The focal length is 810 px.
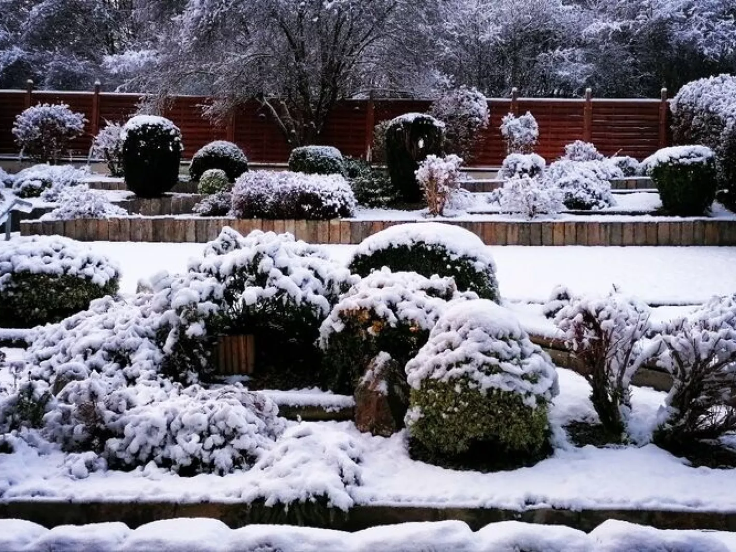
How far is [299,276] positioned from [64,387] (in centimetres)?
149

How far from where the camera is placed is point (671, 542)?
7.65ft

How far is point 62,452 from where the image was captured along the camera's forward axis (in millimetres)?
4042

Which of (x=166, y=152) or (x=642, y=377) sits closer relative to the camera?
(x=642, y=377)

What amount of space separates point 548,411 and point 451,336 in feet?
2.07

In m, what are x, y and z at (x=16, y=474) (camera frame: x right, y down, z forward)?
(-1.59, 0.90, 3.73)

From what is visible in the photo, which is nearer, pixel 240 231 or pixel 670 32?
pixel 240 231

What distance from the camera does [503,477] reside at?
3.79 metres

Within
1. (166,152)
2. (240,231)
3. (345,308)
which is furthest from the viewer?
(166,152)

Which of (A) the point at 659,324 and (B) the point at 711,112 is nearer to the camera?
(A) the point at 659,324

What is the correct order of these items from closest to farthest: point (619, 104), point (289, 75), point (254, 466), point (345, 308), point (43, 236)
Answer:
point (254, 466), point (345, 308), point (43, 236), point (289, 75), point (619, 104)

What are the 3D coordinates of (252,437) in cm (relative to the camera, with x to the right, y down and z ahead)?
(-57, 79, 401)

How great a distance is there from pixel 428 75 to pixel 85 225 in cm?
835

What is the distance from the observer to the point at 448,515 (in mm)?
3469

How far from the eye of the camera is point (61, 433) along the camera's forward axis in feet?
13.4

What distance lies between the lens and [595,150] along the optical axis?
16081mm

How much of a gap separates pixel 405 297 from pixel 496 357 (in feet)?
3.13

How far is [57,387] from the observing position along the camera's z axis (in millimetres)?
4538

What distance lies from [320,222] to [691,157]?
16.3 feet

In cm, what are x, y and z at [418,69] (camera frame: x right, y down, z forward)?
(99, -407, 1605)

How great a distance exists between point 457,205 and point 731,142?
12.5 feet

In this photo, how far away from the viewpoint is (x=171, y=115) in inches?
759

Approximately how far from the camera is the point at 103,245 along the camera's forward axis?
10.1m
